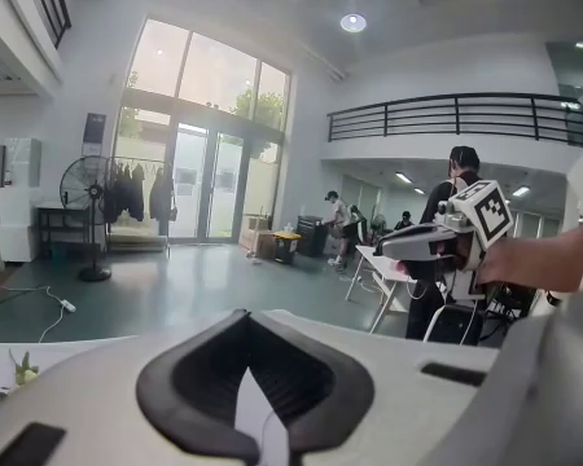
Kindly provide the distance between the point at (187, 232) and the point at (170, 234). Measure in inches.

13.9 inches

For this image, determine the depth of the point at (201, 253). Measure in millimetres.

3412 millimetres

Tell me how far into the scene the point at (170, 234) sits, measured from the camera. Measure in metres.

3.357 metres

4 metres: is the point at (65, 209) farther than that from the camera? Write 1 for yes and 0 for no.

0

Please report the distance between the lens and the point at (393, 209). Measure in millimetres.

7138 millimetres

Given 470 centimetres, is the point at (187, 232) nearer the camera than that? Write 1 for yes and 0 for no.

1

